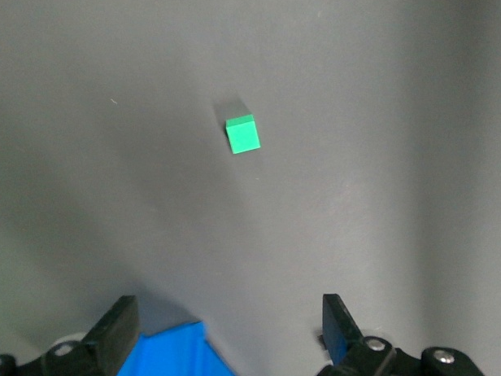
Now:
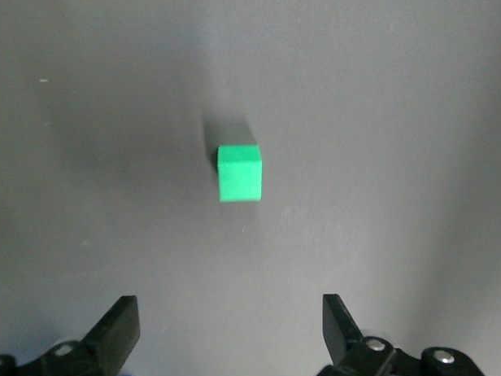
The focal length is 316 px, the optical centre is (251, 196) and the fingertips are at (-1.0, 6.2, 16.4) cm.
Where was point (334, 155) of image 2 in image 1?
[307, 110]
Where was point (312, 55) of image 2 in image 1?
[273, 45]
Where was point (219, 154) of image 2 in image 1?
[226, 123]
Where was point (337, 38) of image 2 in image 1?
[286, 30]
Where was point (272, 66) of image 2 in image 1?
[248, 58]
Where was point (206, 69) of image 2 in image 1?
[206, 70]
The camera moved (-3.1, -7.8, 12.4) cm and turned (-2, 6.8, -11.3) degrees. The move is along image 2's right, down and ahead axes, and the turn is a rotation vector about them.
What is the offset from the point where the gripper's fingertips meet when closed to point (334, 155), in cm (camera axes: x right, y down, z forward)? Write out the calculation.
Same point in image 1: (307, 110)
Lens distortion: small
Corrected for the turn = (307, 110) rotated by (2, -6.8, 11.3) degrees = (286, 109)
Parallax in x = 286 - 334 = -48 px
Pixels from centre = 286 - 251 = 35 px
Depth = (focal length × move right - pixels from centre × move ahead) / parallax = (316 × (-3.1) - 35 × 12.4) / (-48) = (-979.6 - 434) / (-48) = -1413.6 / (-48) = 29.4 cm
Right of the camera = (x - centre x) × depth / focal length = (334 - 251) × 29.4 / 316 = 7.7 cm
Down from the camera = (y - centre y) × depth / focal length = (155 - 196) × 29.4 / 316 = -3.8 cm
From the fingertips = (right, down, depth) - fingertips = (7.7, -3.8, 29.4) - (-1.0, 6.2, 16.4) = (8.7, -10.0, 13.0) cm
Between the fingers? no
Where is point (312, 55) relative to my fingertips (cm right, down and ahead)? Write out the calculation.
Same point in image 1: (273, 45)
Lens distortion: small
Corrected for the turn = (273, 45) rotated by (2, -6.8, 11.3) degrees = (266, 36)
Parallax in x = 266 - 312 = -46 px
Pixels from centre = 266 - 251 = 15 px
Depth = (focal length × move right - pixels from centre × move ahead) / parallax = (316 × (-3.1) - 15 × 12.4) / (-46) = (-979.6 - 186) / (-46) = -1165.6 / (-46) = 25.3 cm
Right of the camera = (x - centre x) × depth / focal length = (312 - 251) × 25.3 / 316 = 4.9 cm
Down from the camera = (y - centre y) × depth / focal length = (55 - 196) × 25.3 / 316 = -11.3 cm
From the fingertips = (right, down, depth) - fingertips = (4.9, -11.3, 25.3) - (-1.0, 6.2, 16.4) = (5.9, -17.5, 8.9) cm
Between the fingers? no
